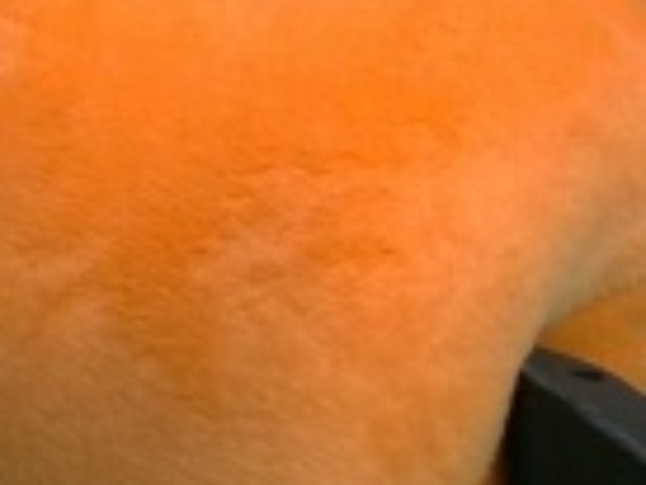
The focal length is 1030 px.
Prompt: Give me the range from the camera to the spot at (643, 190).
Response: 10.1 cm

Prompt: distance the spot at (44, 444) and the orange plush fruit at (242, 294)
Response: 1.8 cm

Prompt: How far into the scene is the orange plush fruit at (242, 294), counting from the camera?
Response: 7.4 cm

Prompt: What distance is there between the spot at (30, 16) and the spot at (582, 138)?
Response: 5.5 cm

